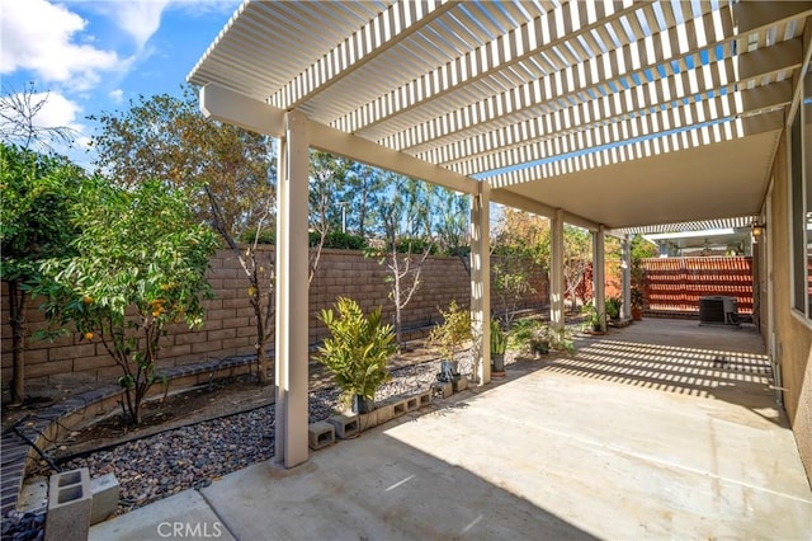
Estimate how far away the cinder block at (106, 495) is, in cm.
254.7
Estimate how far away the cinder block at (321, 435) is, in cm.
360.5
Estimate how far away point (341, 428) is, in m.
3.830
